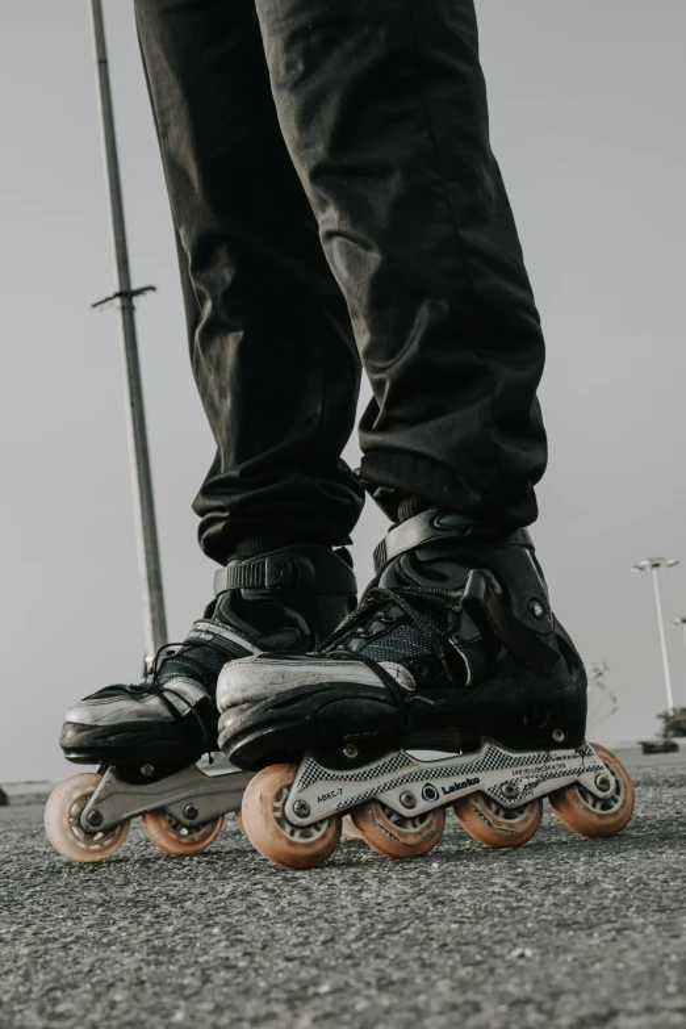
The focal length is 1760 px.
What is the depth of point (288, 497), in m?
1.729
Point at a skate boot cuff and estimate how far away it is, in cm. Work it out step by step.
Location: (436, 531)
Edges: (381, 540), (525, 528)
Span in pixels = sqrt((525 - 381)^2 + (540 - 528)^2) = 144 px
Actual span ≈ 11.8 cm
Depth = focal length * actual span / span in pixels = 1760 * 11.8 / 144 = 144.2 cm
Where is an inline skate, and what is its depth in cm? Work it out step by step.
Location: (422, 710)
Edges: (237, 765), (576, 655)
Span in pixels = sqrt((576 - 237)^2 + (765 - 655)^2) = 356 px
Actual span ≈ 27.7 cm
Depth = focal length * actual span / span in pixels = 1760 * 27.7 / 356 = 136.9 cm
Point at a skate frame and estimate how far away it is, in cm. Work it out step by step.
Location: (442, 781)
Edges: (289, 794), (605, 768)
Span in pixels = sqrt((605 - 289)^2 + (794 - 768)^2) = 317 px
Actual span ≈ 24.1 cm
Depth = focal length * actual span / span in pixels = 1760 * 24.1 / 317 = 133.8 cm
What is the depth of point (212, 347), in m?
1.835
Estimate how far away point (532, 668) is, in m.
1.405
